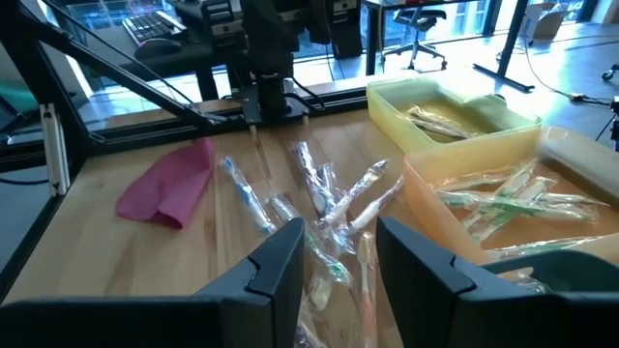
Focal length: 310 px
how far the toothbrushes at (330, 200) from point (236, 197)
Tell me briefly. About 6 inches.
how far point (287, 316) from point (123, 150)
Tell me briefly. About 24 inches.
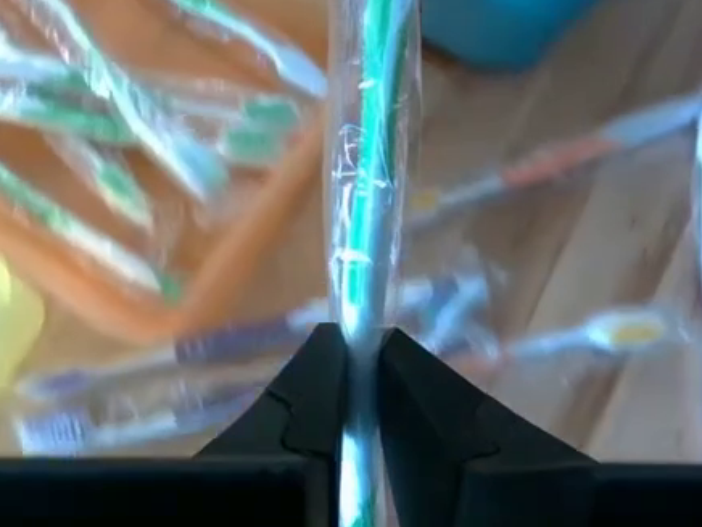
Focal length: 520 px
how far point (168, 390) from point (73, 190)
Tell me briefly. About 4 inches.
how far point (65, 203) from point (92, 435)
Tell me briefly. About 4 inches.
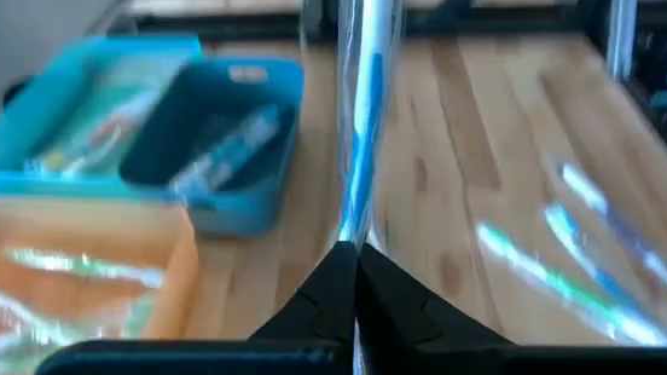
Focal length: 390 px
how far point (38, 263) from point (342, 316)
Tell me briefly. About 16 inches.
how far point (178, 136) from point (40, 293)
Tell me briefly. About 8 inches.
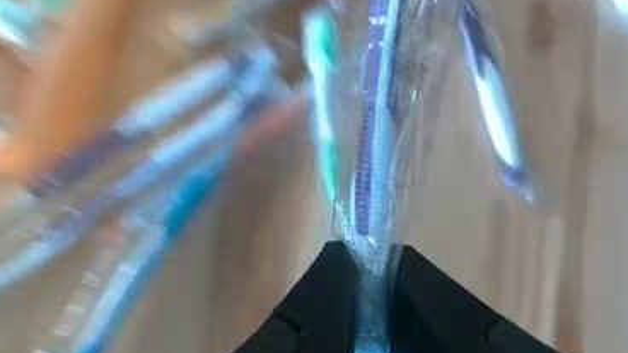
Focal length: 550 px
how far point (340, 169) from point (565, 147)
Tell me briefly. About 5 inches.
how far point (265, 159) from point (87, 17)
Tell me briefly. About 4 inches.
